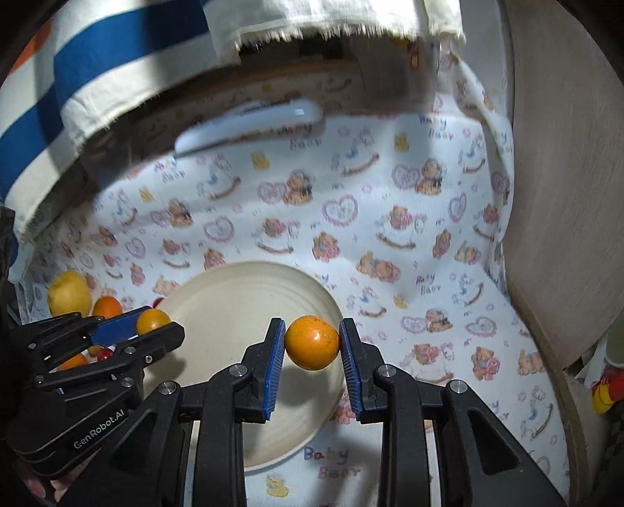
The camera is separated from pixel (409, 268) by 24 centimeters.
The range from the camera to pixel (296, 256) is 27 centimeters.
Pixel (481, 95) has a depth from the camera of 15 centimeters.
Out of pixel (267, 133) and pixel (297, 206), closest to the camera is pixel (267, 133).
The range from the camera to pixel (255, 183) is 21 centimeters.
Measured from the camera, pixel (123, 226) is 23 centimeters away.
